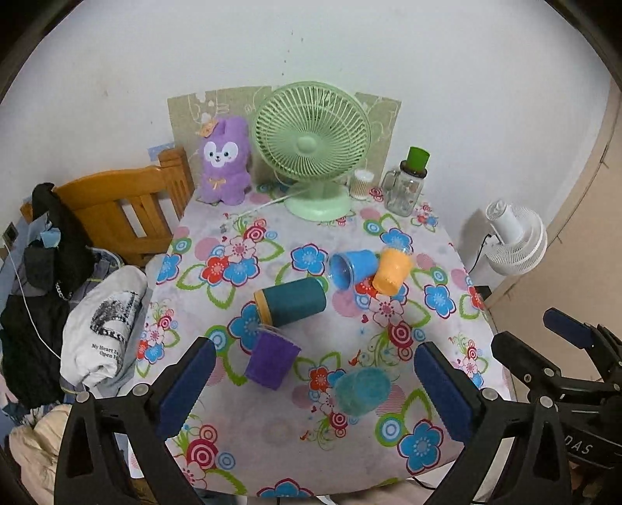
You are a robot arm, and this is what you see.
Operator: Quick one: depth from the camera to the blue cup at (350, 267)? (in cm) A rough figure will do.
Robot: ~40 centimetres
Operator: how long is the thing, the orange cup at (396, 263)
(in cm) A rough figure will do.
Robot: ~9 centimetres
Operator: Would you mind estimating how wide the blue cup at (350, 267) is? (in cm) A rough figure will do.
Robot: ~6 centimetres
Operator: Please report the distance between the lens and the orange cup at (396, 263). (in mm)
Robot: ~424 millimetres
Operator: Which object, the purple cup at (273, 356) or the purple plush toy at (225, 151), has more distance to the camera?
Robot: the purple plush toy
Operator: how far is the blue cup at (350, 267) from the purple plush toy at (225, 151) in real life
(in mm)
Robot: ~399 millimetres
